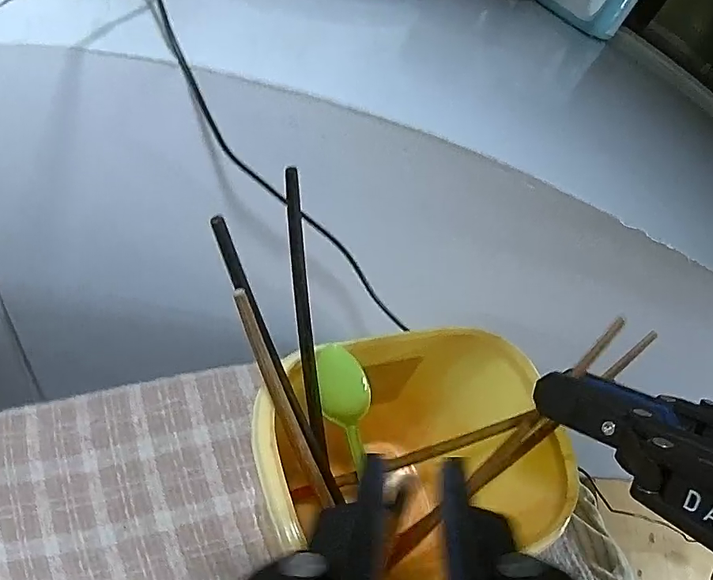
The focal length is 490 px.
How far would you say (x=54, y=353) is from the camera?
0.46m

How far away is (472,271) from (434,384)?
0.09 meters

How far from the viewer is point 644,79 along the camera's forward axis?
61.4cm

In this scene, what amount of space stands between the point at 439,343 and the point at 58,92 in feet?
0.85

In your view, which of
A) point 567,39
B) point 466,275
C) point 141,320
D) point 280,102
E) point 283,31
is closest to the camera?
point 280,102

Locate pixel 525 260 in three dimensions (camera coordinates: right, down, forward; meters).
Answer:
(0.110, -0.021, 0.307)

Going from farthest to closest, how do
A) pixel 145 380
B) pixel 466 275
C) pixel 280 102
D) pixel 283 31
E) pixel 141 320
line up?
pixel 145 380 → pixel 141 320 → pixel 466 275 → pixel 283 31 → pixel 280 102

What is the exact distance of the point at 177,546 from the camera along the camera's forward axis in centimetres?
24.7

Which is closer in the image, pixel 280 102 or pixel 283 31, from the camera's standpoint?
pixel 280 102

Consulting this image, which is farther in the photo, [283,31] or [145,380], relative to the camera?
[145,380]

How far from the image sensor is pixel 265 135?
0.25 m

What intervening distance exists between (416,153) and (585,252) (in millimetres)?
134

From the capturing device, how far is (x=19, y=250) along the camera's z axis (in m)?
0.34

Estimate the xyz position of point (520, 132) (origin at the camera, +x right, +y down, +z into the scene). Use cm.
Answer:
(10.2, -10.3, 29.0)

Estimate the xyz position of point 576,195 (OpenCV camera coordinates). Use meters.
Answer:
(0.129, -0.059, 0.267)

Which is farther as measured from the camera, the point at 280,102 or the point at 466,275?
the point at 466,275

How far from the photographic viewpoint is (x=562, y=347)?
376 mm

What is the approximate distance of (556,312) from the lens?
344 millimetres

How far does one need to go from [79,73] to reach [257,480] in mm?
267

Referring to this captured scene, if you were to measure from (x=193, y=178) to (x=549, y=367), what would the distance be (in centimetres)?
31.9

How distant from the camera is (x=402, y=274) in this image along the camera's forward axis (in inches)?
12.76

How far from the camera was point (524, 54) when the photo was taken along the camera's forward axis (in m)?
0.41

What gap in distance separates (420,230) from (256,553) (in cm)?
22.2
